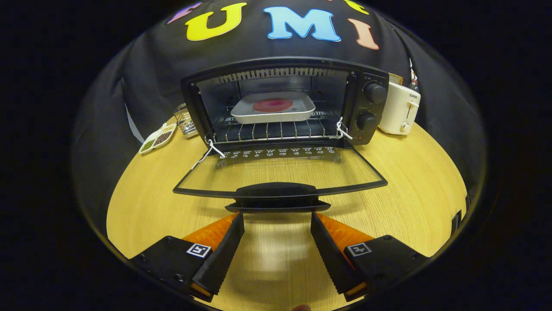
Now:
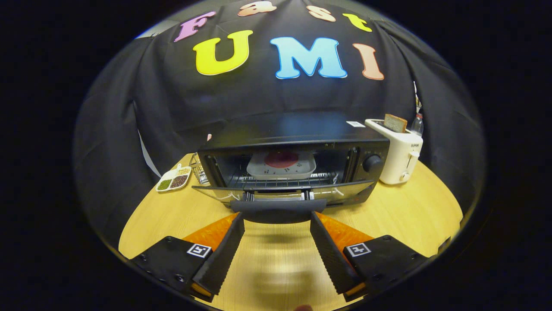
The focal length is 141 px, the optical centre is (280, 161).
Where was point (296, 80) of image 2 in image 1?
[288, 40]
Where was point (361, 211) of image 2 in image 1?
[365, 155]
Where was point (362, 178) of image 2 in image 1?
[364, 108]
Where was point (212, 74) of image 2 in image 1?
[202, 39]
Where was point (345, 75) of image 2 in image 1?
[338, 39]
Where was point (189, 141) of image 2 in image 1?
[176, 102]
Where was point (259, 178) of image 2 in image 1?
[248, 121]
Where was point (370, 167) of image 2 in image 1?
[372, 93]
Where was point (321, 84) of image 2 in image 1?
[314, 45]
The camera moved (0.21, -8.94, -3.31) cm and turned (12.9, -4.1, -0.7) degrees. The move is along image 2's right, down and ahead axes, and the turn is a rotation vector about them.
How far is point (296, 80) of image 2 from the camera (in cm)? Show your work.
Match in image 1: (288, 40)
Lens distortion: too large to triangulate
Depth by eye ≈ 55.3 cm
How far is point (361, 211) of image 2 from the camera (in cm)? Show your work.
Match in image 1: (365, 155)
Lens distortion: too large to triangulate
Depth by eye ≈ 26.4 cm
